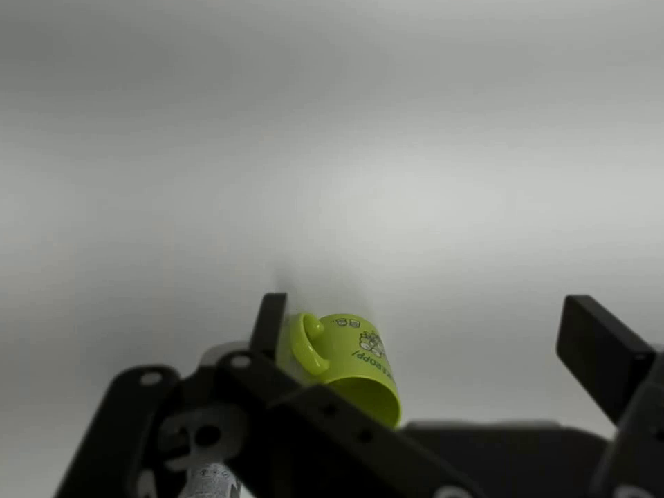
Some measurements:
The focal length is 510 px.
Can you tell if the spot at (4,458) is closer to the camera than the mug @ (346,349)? No
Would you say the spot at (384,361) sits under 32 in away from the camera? Yes
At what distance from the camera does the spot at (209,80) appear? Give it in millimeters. 393
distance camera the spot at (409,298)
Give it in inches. 19.5
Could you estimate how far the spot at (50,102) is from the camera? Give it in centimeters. 39.0
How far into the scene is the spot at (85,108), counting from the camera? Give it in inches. 15.5
